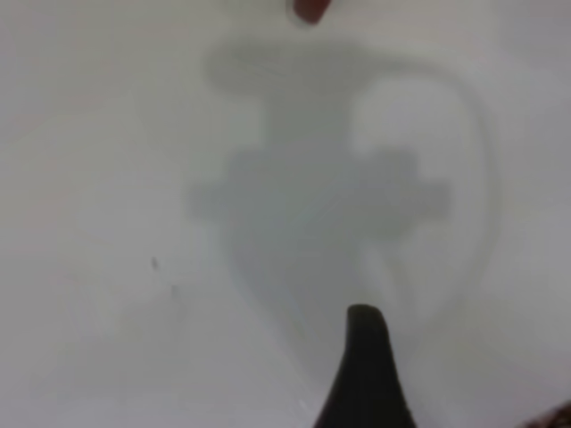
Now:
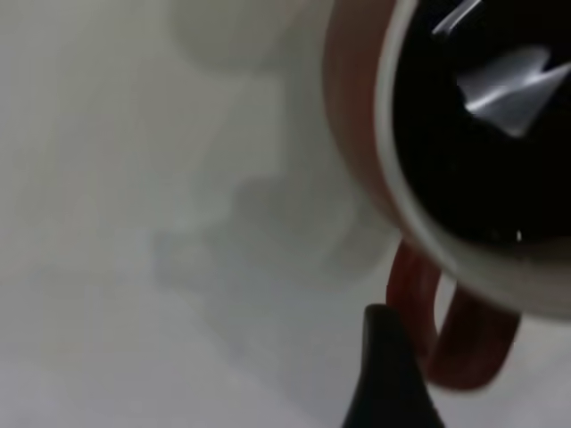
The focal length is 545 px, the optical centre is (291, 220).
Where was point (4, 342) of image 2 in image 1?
[47, 13]
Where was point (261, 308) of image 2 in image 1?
[223, 38]
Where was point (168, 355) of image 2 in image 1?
[152, 54]
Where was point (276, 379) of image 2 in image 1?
[218, 93]
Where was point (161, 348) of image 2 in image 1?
[149, 48]
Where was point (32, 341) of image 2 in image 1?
[66, 18]
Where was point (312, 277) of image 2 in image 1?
[261, 25]
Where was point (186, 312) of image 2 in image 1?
[173, 26]
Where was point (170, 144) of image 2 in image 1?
out of view
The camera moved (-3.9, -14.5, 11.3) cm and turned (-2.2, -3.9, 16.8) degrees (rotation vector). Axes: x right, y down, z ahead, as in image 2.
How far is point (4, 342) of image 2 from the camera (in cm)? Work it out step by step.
In image 1: (47, 13)
Lens distortion: small
Corrected for the turn = (47, 13) rotated by (2.2, 3.9, -16.8) degrees = (36, 69)
Shift in y = 69 - 342 = -273 px
Pixels from centre = 69 - 220 = -151 px
Depth = (focal length · move down - pixels from centre · move ahead) / shift = (545 · (-14.5) - (-151) · 11.3) / (-273) = (-7902.5 - (-1706.3)) / (-273) = -6196.2 / (-273) = 22.7 cm
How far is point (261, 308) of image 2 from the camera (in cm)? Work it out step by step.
In image 1: (223, 38)
Lens distortion: small
Corrected for the turn = (223, 38) rotated by (2.2, 3.9, -16.8) degrees = (206, 39)
Shift in y = 39 - 308 = -269 px
Pixels from centre = 39 - 220 = -181 px
Depth = (focal length · move down - pixels from centre · move ahead) / shift = (545 · (-14.5) - (-181) · 11.3) / (-269) = (-7902.5 - (-2045.3)) / (-269) = -5857.2 / (-269) = 21.8 cm
